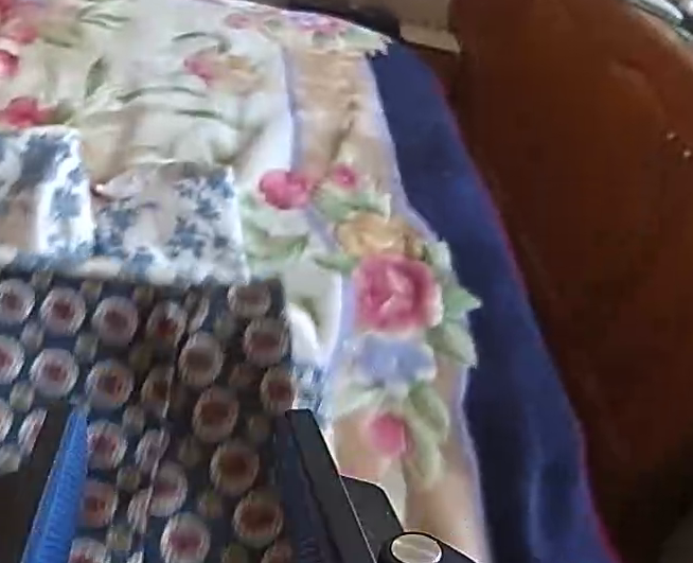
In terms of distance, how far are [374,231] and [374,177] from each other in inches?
4.66

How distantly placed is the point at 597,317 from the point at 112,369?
4.048 ft

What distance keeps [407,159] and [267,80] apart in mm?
258

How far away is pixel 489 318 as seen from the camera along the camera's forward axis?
2.400 feet

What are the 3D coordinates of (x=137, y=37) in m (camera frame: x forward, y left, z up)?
(0.975, 0.330, 0.402)

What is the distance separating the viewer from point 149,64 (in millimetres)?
924

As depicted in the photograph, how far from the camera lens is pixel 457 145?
1.01 m

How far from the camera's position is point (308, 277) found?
2.293 ft

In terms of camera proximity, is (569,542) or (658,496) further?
(658,496)

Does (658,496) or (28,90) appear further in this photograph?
(658,496)

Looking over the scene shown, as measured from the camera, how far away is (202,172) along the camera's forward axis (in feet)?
2.37

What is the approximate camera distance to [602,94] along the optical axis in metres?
1.29

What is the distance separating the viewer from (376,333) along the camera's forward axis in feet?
2.19

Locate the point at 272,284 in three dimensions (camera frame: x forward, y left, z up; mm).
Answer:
(237, 27, -1)

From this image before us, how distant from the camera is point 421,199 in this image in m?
0.87

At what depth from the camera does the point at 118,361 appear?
208 millimetres

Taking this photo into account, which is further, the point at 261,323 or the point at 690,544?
the point at 690,544

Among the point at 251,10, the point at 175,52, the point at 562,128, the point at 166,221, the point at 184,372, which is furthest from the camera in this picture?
the point at 562,128

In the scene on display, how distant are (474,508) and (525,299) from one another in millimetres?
312

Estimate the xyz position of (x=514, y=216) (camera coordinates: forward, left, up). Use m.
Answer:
(1.604, -0.428, 0.155)

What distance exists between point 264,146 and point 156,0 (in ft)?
1.57

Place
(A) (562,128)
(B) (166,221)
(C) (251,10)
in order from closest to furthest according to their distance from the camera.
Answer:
1. (B) (166,221)
2. (C) (251,10)
3. (A) (562,128)

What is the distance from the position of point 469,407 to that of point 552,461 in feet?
0.33
